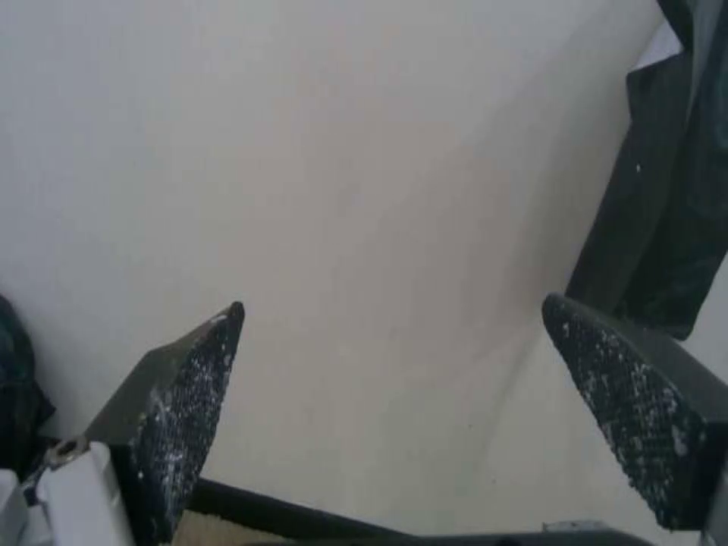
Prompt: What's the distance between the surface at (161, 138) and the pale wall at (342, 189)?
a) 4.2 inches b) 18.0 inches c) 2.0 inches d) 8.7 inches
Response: d

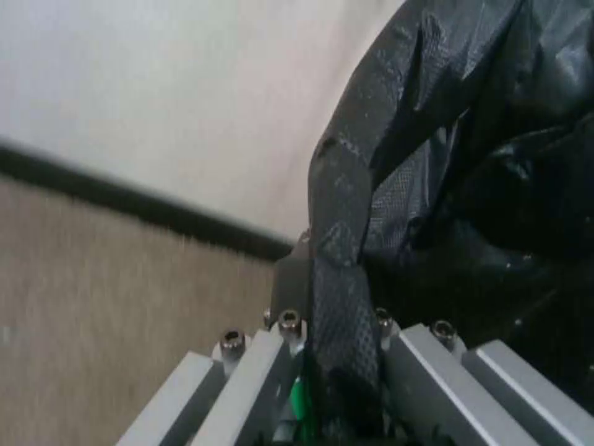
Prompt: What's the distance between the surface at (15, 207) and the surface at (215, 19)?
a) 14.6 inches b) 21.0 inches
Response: a

